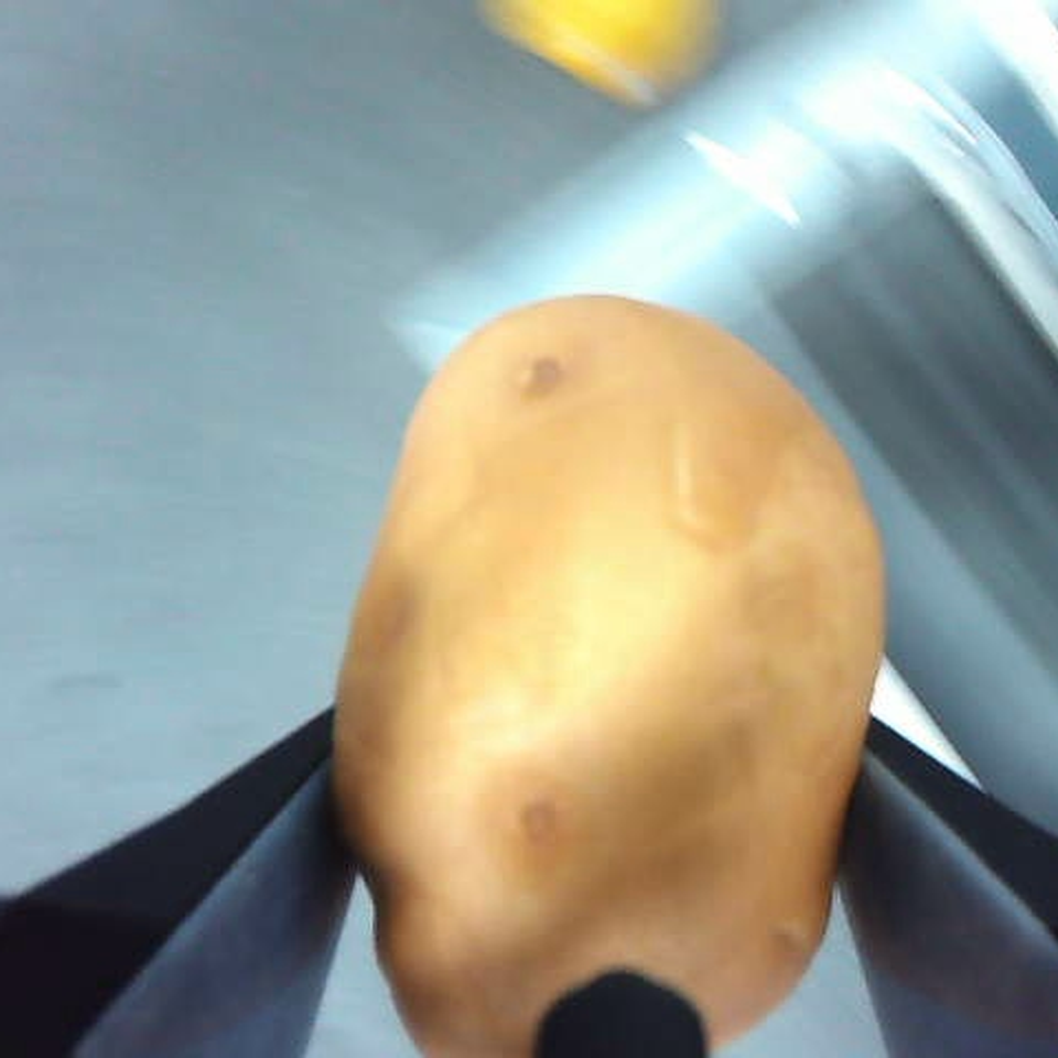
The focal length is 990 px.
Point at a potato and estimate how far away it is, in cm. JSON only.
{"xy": [607, 677], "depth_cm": 8.3}
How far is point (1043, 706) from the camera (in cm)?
30.7
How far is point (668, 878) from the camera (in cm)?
8.5
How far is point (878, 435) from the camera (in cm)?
30.0
